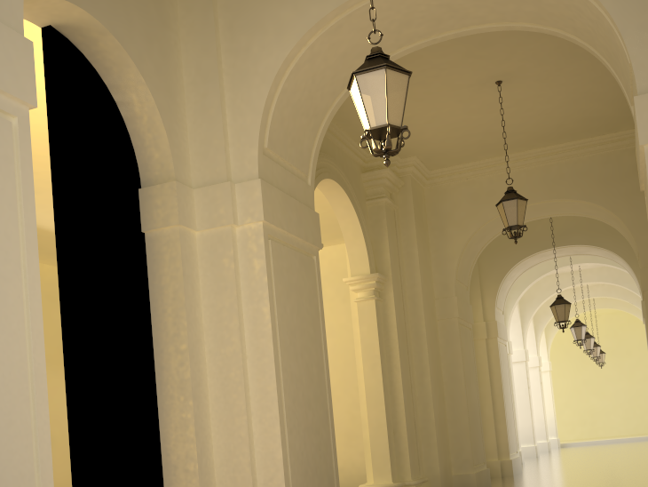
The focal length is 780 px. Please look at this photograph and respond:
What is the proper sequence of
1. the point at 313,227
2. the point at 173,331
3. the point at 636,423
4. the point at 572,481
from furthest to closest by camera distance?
1. the point at 636,423
2. the point at 572,481
3. the point at 313,227
4. the point at 173,331

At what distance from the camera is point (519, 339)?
28.2 meters

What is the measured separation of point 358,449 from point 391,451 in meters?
7.20

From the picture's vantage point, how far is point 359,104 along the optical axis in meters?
5.92

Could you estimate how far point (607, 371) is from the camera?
128 ft

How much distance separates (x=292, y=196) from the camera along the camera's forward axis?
8.76 metres

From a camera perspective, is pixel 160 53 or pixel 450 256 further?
pixel 450 256

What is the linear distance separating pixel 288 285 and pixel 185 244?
1132 millimetres

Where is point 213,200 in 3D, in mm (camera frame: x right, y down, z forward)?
(-1096, -409, 8040)

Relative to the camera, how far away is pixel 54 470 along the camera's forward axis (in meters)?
19.9

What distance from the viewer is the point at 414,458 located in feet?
45.5

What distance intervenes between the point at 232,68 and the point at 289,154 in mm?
1034

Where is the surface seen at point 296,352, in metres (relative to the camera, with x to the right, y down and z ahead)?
(-0.30, 1.13, 8.10)

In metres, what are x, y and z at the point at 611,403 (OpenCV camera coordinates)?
(14.79, 8.07, 38.54)

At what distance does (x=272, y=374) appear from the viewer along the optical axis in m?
7.57

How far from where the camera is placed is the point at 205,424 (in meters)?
7.52

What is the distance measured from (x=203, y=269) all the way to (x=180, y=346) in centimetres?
85

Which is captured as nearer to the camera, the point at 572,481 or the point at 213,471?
the point at 213,471

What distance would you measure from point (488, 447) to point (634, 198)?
24.8 ft

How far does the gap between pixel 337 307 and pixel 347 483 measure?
15.9 ft

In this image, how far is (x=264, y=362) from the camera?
25.0 feet

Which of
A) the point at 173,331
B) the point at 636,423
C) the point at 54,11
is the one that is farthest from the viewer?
the point at 636,423

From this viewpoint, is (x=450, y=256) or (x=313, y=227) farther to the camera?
(x=450, y=256)
